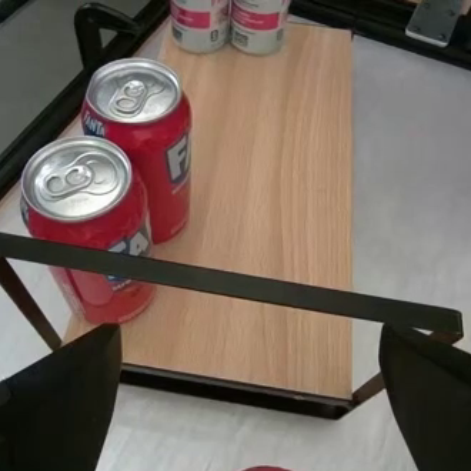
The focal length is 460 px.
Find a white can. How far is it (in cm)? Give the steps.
Pixel: (201, 22)
Endpoints: (171, 26), (229, 26)
Size in the image = 229 - 171 = 58 px
Actual size ≈ 5.6 cm
Depth = focal length · actual size / size in the image = 460 · 5.6 / 58 = 44.4 cm
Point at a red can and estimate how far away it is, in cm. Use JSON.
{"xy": [134, 107], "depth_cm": 25.2}
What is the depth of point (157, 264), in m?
0.188
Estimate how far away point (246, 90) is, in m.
0.445
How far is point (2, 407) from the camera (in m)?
0.065
